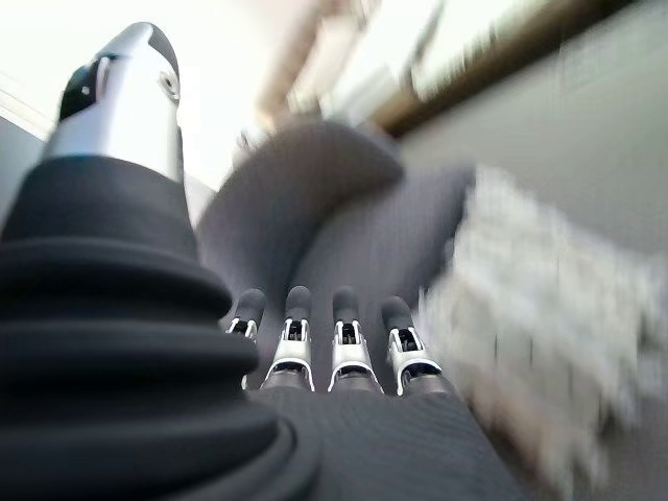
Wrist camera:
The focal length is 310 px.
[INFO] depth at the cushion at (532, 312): 21 inches.
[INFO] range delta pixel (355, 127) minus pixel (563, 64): -9 inches.
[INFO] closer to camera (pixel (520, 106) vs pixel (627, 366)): Pixel (627, 366).
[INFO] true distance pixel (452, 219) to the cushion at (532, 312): 9 inches.
